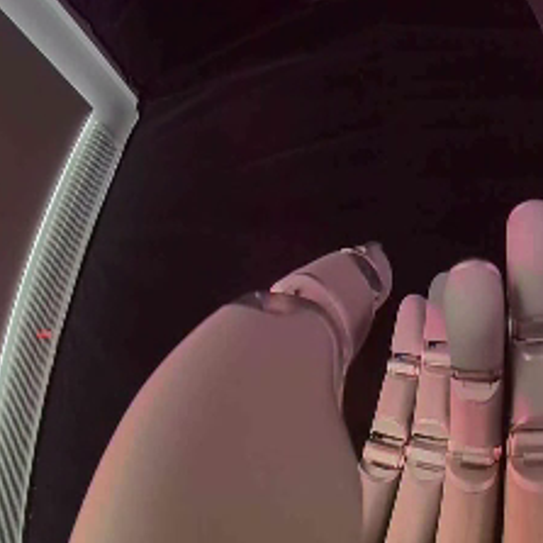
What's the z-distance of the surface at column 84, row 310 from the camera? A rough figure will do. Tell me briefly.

Maybe 1.3 metres.

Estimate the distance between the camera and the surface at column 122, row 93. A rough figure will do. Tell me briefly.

1.8 metres.

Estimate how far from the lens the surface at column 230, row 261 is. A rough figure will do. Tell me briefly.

Close to 0.9 metres.

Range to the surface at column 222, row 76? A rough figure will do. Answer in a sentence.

I'd say 1.4 metres.

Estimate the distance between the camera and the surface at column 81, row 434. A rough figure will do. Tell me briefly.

Roughly 1.0 metres.

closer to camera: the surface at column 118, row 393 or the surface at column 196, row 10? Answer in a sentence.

The surface at column 118, row 393 is in front.

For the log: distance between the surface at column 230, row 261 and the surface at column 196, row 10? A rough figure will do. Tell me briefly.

Just about 1.1 metres.

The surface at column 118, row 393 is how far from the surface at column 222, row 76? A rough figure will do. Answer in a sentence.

That's roughly 1.1 metres.

